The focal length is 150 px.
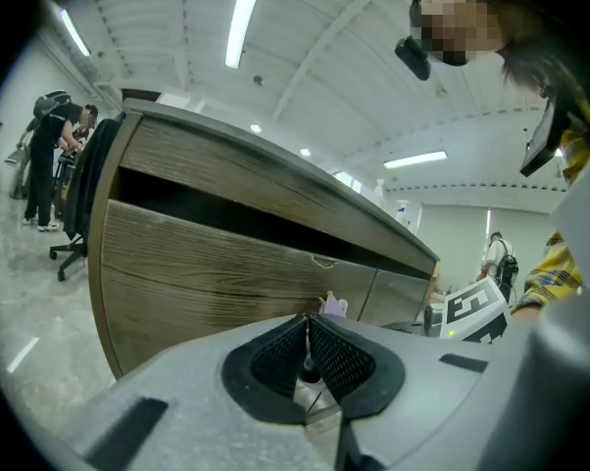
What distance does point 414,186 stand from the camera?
10.592 feet

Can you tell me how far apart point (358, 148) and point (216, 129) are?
355.7 centimetres

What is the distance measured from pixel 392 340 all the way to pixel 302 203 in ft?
0.467

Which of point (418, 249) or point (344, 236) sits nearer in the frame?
point (344, 236)

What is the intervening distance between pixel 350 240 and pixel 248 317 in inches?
6.38

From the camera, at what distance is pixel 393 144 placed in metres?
2.185

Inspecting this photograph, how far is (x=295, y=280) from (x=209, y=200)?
126 millimetres

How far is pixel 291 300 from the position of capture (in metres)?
0.172

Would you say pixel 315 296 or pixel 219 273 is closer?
pixel 219 273

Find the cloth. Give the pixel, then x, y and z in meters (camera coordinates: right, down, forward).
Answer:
(333, 305), at (0.051, 0.093, 0.181)

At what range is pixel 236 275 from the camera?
0.141 metres

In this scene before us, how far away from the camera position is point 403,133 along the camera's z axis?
189.3 centimetres

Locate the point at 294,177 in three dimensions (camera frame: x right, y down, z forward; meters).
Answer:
(-0.001, -0.062, 0.152)

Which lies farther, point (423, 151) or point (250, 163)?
point (423, 151)

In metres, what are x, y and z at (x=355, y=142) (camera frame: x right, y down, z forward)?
(1.226, -1.955, 2.666)

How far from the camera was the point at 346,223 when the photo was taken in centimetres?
19.0

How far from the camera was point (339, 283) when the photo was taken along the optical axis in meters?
0.204

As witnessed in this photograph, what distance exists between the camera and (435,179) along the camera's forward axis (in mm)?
2519
